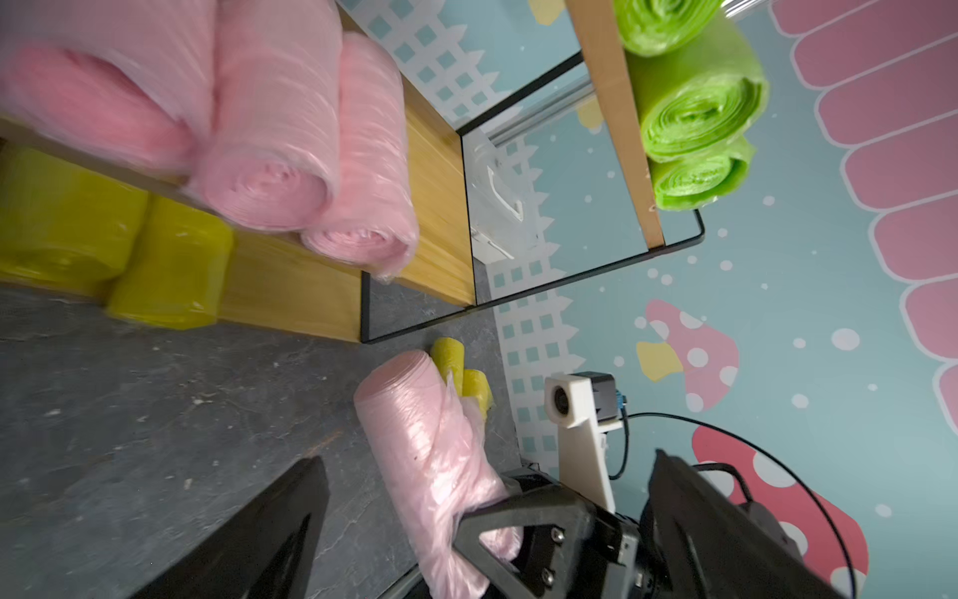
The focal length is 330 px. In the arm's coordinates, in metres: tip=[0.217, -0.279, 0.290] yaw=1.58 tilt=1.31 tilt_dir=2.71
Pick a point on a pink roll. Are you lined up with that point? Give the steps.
Pink roll: pixel (367, 229)
Spot straight below the gripper: (129, 508)
Gap right in the image ≈ -0.016 m (measured parallel to the ground, though from here the point appears right of the landing spot)
Gap up in the image ≈ 0.108 m
Image right, in the arm's axes = (cos(yaw), sin(yaw)) = (cos(1.58), sin(1.58)) = (-0.009, 1.000)
Image up, in the arm's axes = (-sin(yaw), cos(yaw)) = (-1.000, -0.009)
Move = gap right × image right + gap up × image up = -0.016 × (-0.009, 1.000) + 0.108 × (-1.000, -0.009) = (-0.108, -0.017) m
Target = tip + move = (0.217, -0.279) + (-0.108, -0.017) = (0.109, -0.296) m
Length of the move = √((-0.108)² + (-0.017)²) = 0.109 m
Lined up (within 0.02 m)? 0.109 ≥ 0.02, so no
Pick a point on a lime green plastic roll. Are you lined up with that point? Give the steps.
Lime green plastic roll: pixel (660, 26)
Spot straight below the gripper: (129, 508)
Gap right in the image ≈ -0.003 m
Gap up in the image ≈ 0.151 m
Image right, in the arm's axes = (cos(yaw), sin(yaw)) = (cos(1.58), sin(1.58)) = (-0.009, 1.000)
Image up, in the arm's axes = (-sin(yaw), cos(yaw)) = (-1.000, -0.009)
Move = gap right × image right + gap up × image up = -0.003 × (-0.009, 1.000) + 0.151 × (-1.000, -0.009) = (-0.151, -0.004) m
Target = tip + move = (0.217, -0.279) + (-0.151, -0.004) = (0.066, -0.283) m
Length of the move = √((-0.151)² + (-0.004)²) = 0.151 m
Lined up (within 0.02 m)? 0.151 ≥ 0.02, so no
